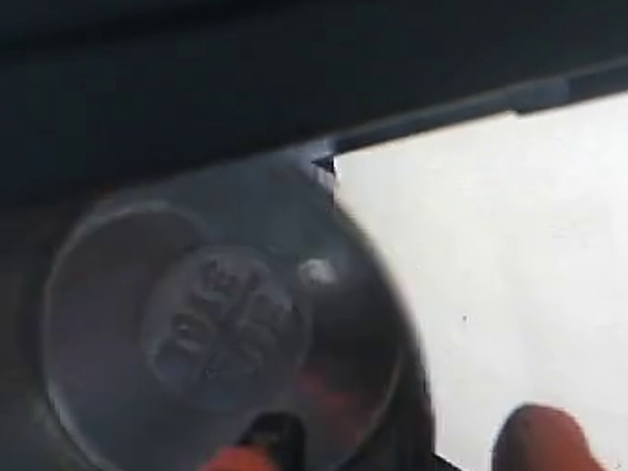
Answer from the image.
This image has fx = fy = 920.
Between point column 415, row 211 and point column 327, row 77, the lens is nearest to point column 327, row 77.
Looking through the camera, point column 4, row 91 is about seven centimetres away.
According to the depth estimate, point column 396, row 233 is seventy-five centimetres from the camera.
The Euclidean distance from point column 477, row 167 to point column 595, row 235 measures thirteen centimetres.
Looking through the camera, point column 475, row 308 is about sixty-two centimetres away.
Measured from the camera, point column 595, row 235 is forty-five centimetres away.
